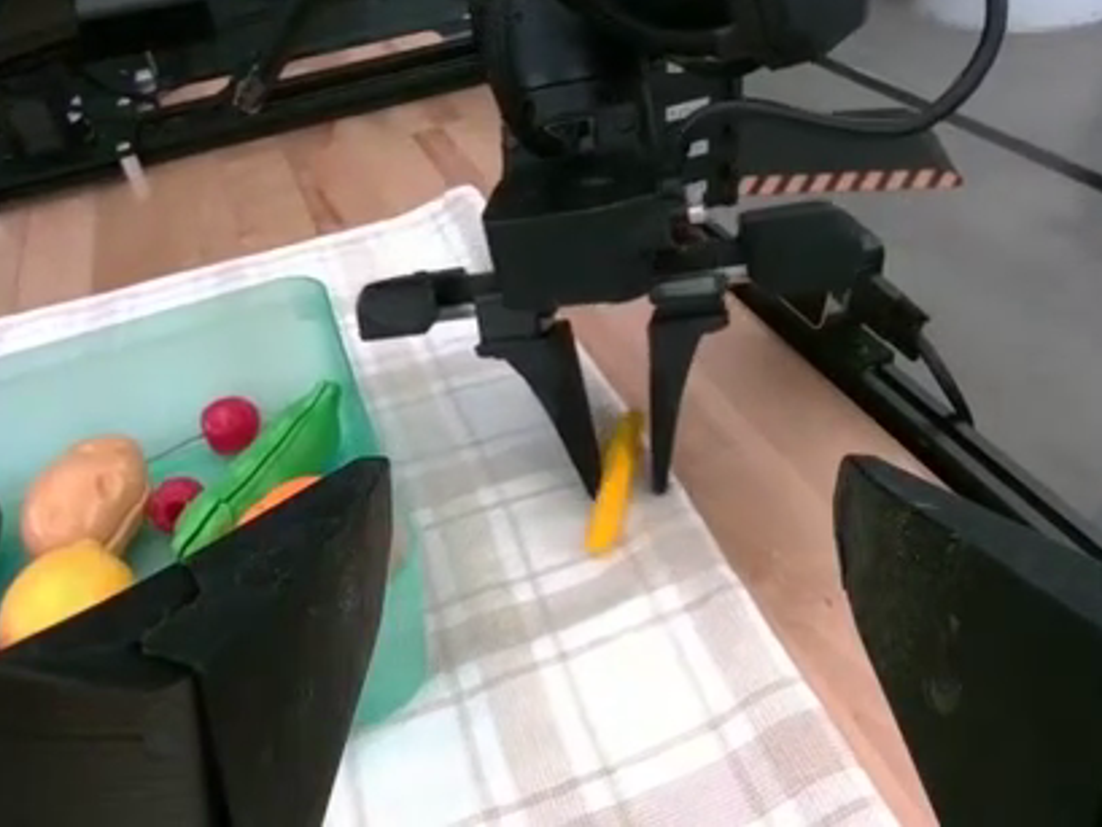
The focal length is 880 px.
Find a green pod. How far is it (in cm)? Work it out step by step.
Position in the image: (295, 448)
Endpoints: (174, 538), (338, 415)
Apparent span = sqrt((338 - 174)**2 + (538 - 415)**2) = 205 px
Physical span ~ 8.3 cm
Distance = focal length * physical span / apparent span = 880 * 8.3 / 205 = 35.6 cm
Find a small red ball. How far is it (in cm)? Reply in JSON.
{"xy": [227, 418], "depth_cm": 38.3}
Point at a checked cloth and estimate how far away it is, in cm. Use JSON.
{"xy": [618, 707], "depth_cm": 27.4}
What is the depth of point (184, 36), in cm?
90.6
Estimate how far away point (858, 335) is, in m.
0.402
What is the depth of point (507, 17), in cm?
29.1
